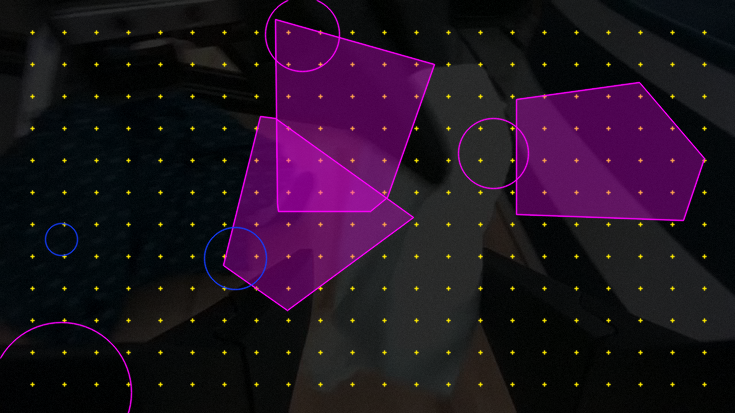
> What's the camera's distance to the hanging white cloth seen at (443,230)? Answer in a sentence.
The camera sees the hanging white cloth seen at (443,230) at a depth of 91mm.
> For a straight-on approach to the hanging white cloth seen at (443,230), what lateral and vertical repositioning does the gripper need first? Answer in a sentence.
For a straight-on approach to the hanging white cloth seen at (443,230), shift the end effector 8mm right and 18mm up.
